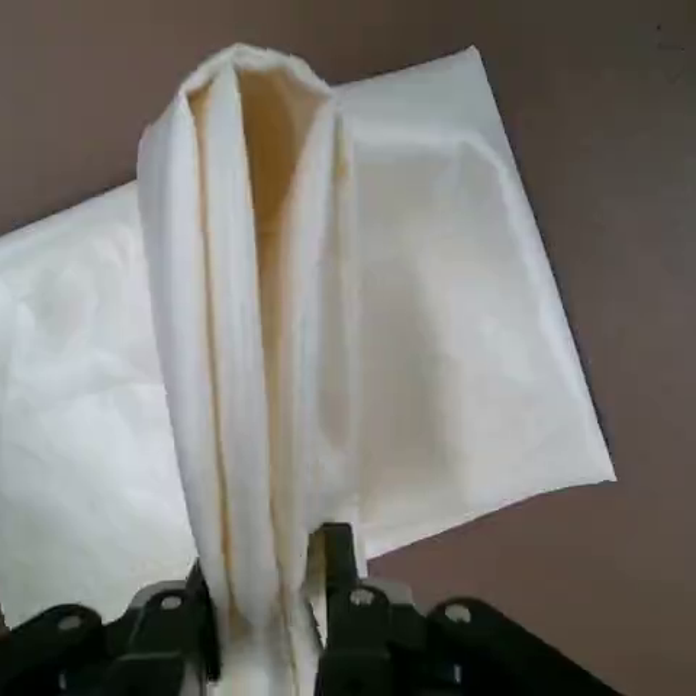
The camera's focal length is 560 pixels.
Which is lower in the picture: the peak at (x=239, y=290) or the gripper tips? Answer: The gripper tips.
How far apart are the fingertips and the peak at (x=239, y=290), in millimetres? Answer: 81 millimetres.
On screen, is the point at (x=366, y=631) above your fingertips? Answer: No.
